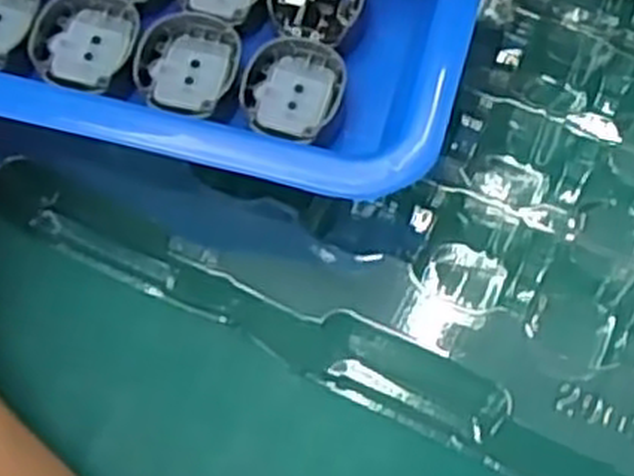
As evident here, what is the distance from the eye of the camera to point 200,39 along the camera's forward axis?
0.806 feet

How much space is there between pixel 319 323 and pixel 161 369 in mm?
42

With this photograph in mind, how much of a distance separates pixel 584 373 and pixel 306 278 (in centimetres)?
7.9

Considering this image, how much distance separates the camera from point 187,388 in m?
0.252

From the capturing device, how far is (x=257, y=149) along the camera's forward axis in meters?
0.221

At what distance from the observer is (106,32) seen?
248 mm

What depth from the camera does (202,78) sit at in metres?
0.240

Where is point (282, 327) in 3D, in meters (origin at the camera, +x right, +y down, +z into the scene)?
(-0.009, 0.024, 0.255)

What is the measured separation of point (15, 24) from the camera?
250 millimetres

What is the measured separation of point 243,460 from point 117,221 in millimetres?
74

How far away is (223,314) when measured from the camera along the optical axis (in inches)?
10.15

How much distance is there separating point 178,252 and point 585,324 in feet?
0.371

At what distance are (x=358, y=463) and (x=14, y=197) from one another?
11.7cm

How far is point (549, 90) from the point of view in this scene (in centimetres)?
27.5

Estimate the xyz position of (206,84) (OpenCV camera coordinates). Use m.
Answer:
(-0.027, -0.039, 0.238)

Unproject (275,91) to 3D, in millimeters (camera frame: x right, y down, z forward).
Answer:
(-10, -37, 238)

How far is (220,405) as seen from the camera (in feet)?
0.823
